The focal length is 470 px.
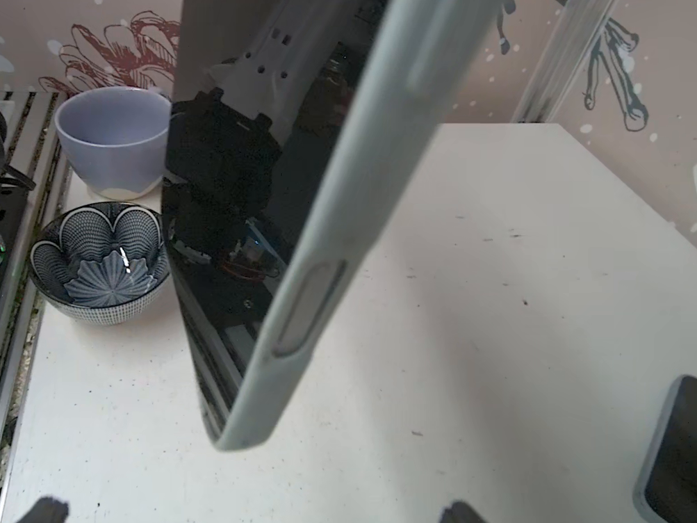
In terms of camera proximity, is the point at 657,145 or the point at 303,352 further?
the point at 657,145

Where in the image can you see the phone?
[241, 137]

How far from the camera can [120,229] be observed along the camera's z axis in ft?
1.253

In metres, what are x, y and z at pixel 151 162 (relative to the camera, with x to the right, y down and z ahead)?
(-0.193, -0.091, 0.429)

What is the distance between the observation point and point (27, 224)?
410mm

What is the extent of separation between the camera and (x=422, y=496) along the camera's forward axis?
33.5 cm

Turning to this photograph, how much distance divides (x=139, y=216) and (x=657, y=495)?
0.432 meters

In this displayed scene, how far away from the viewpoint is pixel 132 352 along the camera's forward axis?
35.1 centimetres

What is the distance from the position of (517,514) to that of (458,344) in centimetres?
13.2

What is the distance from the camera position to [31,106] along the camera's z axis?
54.5 cm

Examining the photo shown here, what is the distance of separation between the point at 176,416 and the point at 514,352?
295 millimetres

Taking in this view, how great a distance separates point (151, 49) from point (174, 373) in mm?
444

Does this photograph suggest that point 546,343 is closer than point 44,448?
No

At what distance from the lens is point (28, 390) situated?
1.020 ft

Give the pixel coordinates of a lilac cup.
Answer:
[114,137]

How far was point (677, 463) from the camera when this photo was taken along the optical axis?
398 mm

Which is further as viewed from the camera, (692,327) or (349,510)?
(692,327)

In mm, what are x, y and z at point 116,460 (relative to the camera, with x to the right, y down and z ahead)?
(-158, 127, 294)

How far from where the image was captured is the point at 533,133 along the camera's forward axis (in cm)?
76.0
